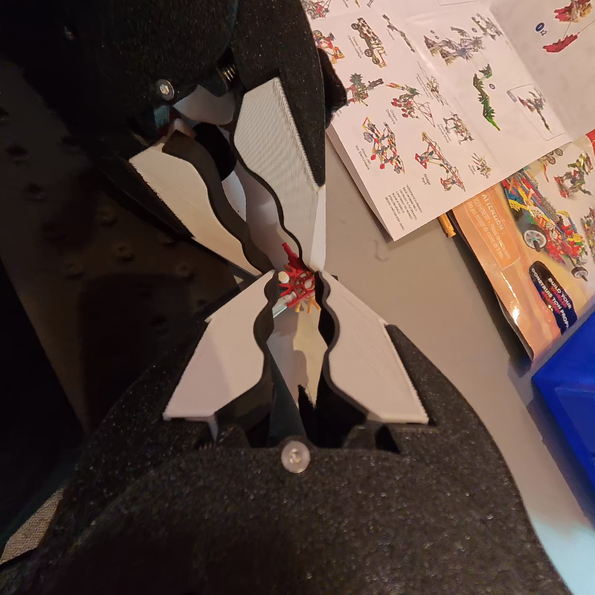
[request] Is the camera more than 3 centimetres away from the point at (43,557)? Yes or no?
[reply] Yes.
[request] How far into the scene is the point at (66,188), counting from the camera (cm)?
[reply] It's 13.2 centimetres away.
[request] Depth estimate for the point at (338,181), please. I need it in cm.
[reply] The camera is 20.3 centimetres from the point at (338,181).
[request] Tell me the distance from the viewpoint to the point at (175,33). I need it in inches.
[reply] Estimated at 2.8 inches.
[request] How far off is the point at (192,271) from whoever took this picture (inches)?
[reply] 5.7 inches, roughly.
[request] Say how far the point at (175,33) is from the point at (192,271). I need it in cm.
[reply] I'd say 9.8 centimetres.
